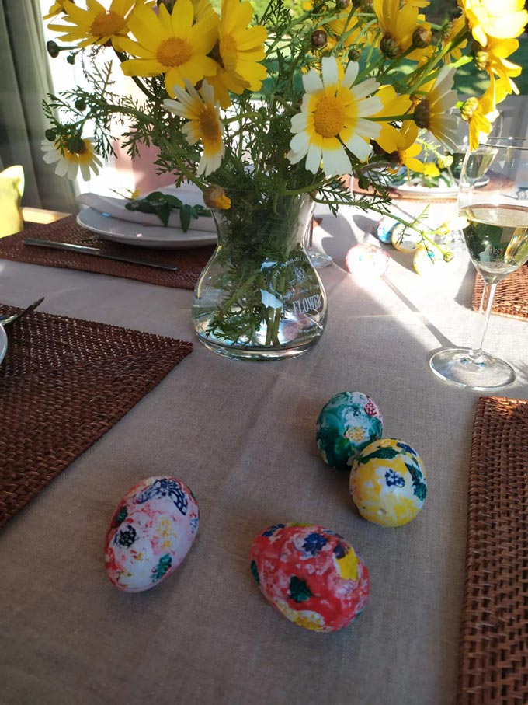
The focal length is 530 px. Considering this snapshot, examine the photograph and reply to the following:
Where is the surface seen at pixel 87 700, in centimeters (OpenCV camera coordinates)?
(-9, 17, 27)

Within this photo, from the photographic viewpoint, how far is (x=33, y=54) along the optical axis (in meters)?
2.67

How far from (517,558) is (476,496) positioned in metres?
0.06

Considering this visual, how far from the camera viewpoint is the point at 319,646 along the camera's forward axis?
0.97ft

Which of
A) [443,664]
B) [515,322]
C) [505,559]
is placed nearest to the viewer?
[443,664]

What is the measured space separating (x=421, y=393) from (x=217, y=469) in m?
0.23

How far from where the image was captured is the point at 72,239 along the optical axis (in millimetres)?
916

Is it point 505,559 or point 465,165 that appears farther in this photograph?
point 465,165

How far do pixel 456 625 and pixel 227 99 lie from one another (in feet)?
1.25

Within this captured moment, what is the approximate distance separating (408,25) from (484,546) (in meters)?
0.38

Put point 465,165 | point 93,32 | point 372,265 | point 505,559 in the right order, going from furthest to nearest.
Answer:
point 372,265 > point 465,165 > point 93,32 > point 505,559

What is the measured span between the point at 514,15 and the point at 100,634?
46cm

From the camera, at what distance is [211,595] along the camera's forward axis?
0.32 m

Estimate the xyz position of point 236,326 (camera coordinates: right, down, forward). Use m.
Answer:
(-0.03, -0.03, 0.55)

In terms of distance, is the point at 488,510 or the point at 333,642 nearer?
the point at 333,642

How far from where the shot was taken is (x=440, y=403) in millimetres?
521

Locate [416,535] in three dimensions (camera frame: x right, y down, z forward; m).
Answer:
(0.11, 0.13, 0.37)

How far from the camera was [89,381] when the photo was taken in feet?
1.71

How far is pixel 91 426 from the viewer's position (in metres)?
0.46

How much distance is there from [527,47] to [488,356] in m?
1.93

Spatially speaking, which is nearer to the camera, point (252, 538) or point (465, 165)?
point (252, 538)

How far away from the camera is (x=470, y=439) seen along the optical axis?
0.47 m

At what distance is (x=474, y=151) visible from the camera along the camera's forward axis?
0.50m
